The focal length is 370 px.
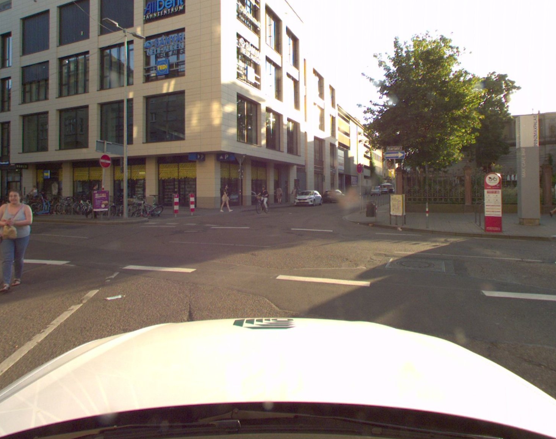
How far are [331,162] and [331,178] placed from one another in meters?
2.40

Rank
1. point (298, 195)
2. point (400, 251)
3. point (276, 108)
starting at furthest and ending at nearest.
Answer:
point (298, 195) → point (276, 108) → point (400, 251)

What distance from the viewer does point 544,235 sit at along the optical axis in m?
13.0

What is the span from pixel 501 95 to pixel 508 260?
5572 centimetres

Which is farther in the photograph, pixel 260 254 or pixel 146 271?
pixel 260 254

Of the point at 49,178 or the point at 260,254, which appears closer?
the point at 260,254

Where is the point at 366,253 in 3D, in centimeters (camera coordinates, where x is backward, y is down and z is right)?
(-875, 75, 201)

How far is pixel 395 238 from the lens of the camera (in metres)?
12.4

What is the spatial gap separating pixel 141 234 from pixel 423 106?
15.6 metres

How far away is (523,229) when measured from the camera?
48.0 ft

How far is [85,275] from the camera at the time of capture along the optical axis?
6814mm

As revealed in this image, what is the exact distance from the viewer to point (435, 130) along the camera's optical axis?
786 inches

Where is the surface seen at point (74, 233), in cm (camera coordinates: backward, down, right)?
(-1290, 50, -733)

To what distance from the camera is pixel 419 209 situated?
20803 millimetres

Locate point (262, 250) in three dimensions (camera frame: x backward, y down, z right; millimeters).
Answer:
(-9206, 721, -419)

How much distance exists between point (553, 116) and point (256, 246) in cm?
6594

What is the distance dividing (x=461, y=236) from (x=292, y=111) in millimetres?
24785

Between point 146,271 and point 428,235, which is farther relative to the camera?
point 428,235

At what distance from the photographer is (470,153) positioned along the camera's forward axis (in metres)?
62.6

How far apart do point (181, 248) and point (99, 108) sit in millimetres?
23176

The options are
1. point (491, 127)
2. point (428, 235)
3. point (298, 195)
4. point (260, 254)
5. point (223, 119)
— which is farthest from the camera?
point (491, 127)

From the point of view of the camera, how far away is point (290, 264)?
295 inches

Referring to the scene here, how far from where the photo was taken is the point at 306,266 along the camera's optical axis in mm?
7323
